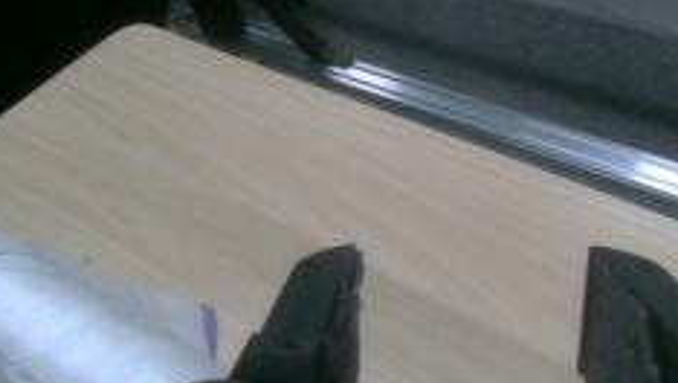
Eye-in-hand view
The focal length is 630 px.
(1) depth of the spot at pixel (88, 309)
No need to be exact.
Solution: It's roughly 15 cm from the lens.
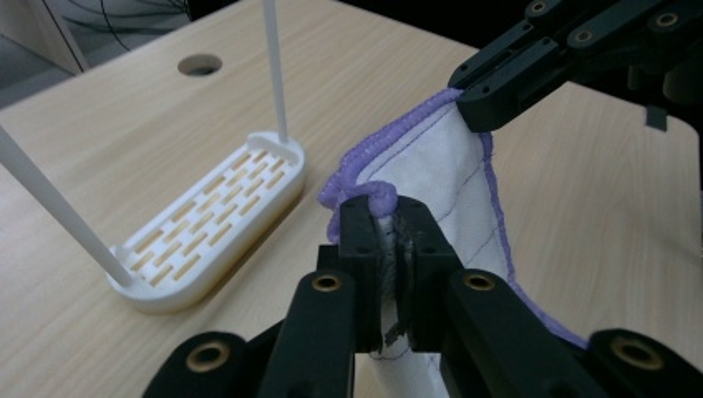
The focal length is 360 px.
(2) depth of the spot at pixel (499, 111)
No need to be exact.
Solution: It's roughly 14 cm from the lens.
